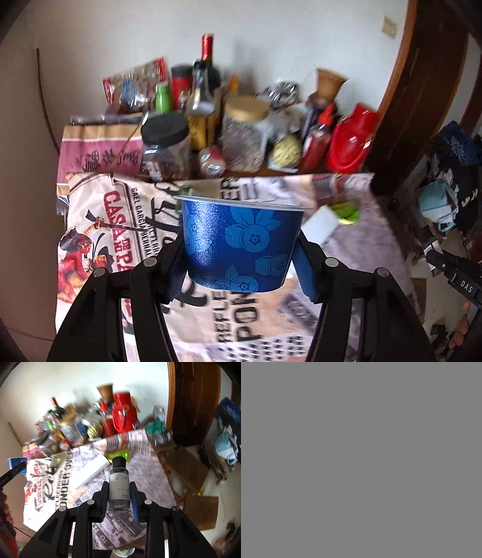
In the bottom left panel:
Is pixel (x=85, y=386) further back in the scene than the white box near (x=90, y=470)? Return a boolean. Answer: True
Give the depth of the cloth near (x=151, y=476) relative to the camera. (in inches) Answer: 11.2
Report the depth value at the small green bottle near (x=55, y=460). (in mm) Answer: 384
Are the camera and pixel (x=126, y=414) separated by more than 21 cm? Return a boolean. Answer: True
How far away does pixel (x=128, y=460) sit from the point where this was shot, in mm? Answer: 341
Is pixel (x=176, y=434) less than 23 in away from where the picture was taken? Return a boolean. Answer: False
